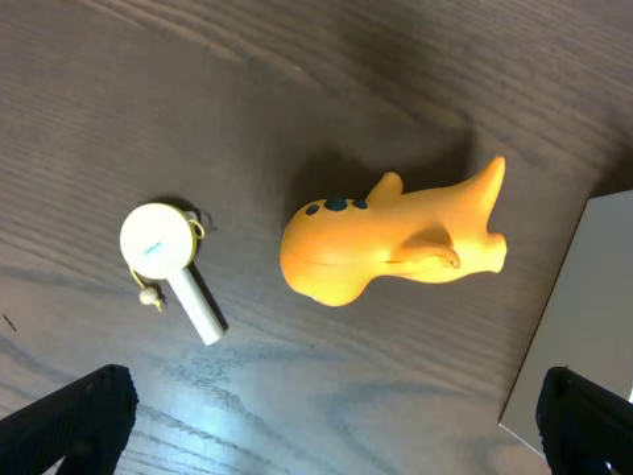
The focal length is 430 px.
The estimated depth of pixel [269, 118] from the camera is 31 cm.
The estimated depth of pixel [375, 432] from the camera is 30 cm.
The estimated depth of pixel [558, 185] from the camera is 32 cm.
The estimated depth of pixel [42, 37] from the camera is 30 cm.
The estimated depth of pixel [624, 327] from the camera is 24 cm.
